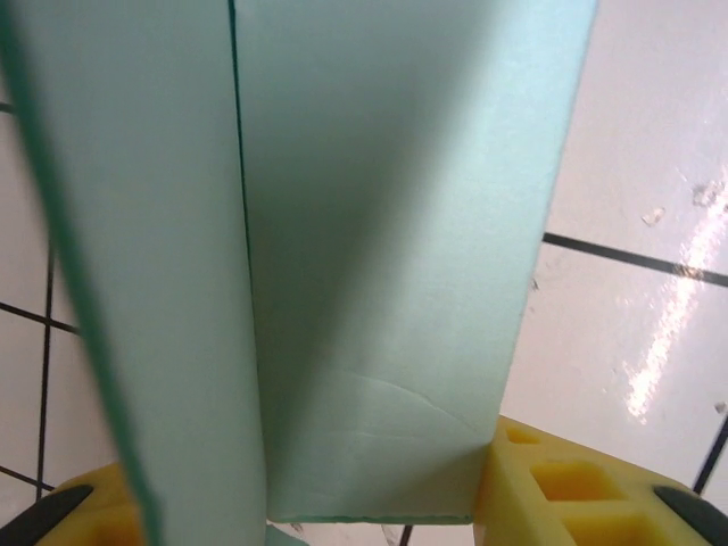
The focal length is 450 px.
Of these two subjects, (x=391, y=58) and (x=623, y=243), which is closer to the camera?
(x=391, y=58)

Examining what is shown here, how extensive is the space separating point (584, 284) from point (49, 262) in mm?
243

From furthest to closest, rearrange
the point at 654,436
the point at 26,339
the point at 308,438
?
the point at 26,339 > the point at 654,436 > the point at 308,438

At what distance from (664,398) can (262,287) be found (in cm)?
16.8

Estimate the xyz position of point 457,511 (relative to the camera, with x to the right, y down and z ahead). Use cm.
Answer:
(1.8, 4.4, 8.3)

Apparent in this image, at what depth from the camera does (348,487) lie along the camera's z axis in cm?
8.3

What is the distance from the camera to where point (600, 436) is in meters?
0.17

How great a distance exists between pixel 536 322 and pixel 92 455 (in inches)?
9.26

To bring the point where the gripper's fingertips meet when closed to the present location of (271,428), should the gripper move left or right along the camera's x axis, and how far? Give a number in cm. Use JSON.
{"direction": "left", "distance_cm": 1.7}

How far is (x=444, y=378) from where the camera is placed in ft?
0.24

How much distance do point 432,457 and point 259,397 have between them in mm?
32

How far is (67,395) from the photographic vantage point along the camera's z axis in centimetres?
23.5

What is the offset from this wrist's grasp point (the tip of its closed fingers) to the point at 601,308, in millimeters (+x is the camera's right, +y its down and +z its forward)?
(87, -22, 72)

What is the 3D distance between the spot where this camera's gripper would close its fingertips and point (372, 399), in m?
0.02

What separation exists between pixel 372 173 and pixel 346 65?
14mm

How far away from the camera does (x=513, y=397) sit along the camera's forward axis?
0.592ft

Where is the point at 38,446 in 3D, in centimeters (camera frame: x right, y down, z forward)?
(-17.9, 9.5, 24.7)

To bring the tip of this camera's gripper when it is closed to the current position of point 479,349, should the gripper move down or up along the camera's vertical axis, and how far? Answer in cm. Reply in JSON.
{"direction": "up", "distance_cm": 2.2}

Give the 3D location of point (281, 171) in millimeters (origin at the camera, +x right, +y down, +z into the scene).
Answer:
(-11, -14, 61)

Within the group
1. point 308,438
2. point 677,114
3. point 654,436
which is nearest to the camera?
point 308,438

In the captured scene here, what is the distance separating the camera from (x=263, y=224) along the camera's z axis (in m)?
0.06

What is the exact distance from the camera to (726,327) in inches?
6.19

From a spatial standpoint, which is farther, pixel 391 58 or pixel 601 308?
pixel 601 308

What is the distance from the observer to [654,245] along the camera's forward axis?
0.518ft

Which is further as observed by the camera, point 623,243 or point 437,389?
point 623,243

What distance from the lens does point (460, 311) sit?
0.226ft
